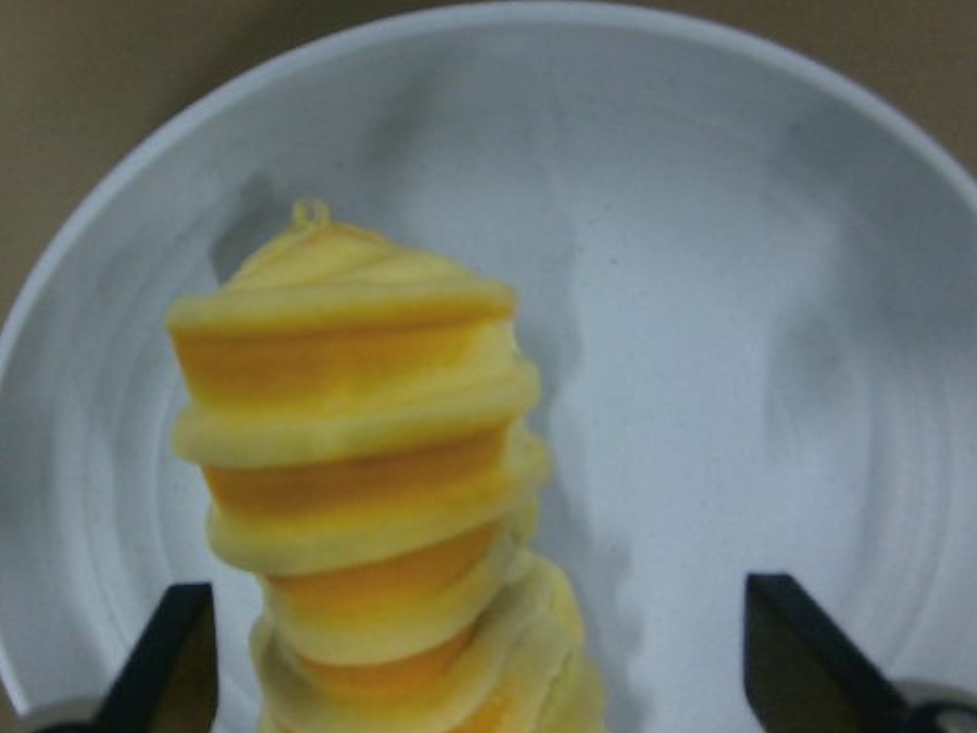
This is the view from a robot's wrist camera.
end effector line-up move for the bread near <366, 453> - Left: 1.8cm and up: 3.7cm
EE-frame delta to the plate near <712, 299> - Right: 4.6cm, up: 5.4cm and forward: 1.4cm
camera-to-bread near <366, 453> distance - 12.7cm
